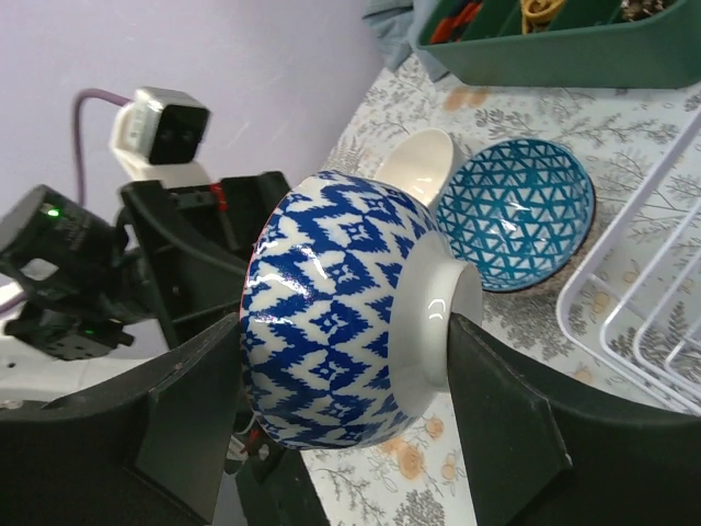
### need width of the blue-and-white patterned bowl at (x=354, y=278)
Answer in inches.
approximately 2.8in

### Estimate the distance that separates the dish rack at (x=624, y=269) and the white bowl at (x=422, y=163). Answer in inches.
approximately 9.5in

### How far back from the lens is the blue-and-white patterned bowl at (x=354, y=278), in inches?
approximately 5.1in

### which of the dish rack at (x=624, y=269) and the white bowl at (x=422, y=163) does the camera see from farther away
the white bowl

